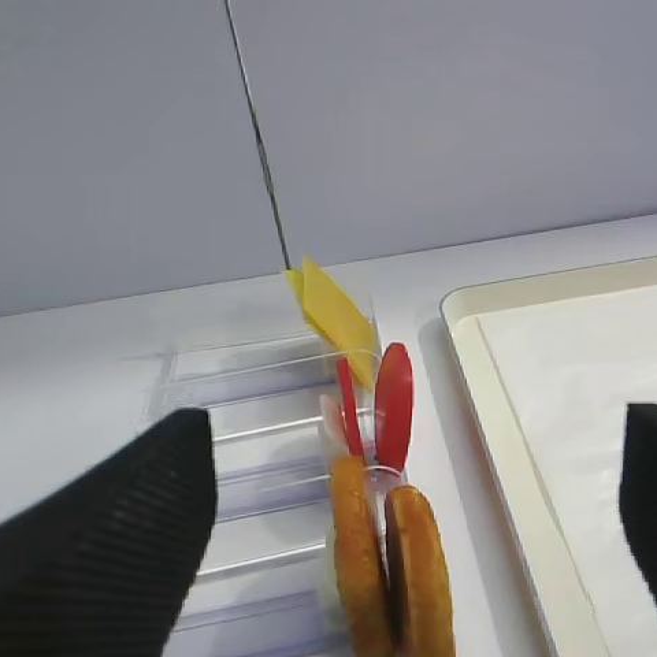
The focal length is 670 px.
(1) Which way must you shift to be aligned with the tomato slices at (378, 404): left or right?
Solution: Left.
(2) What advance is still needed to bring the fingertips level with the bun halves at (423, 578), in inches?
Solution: ~4.7 in.
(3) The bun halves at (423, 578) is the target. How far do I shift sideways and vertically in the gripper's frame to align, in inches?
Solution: 0.2 in right / 5.7 in down.
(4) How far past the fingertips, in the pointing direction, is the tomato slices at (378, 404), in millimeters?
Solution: ~287 mm.
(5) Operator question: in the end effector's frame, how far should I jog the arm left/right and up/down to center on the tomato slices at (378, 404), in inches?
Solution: 0.8 in left / 6.2 in down.
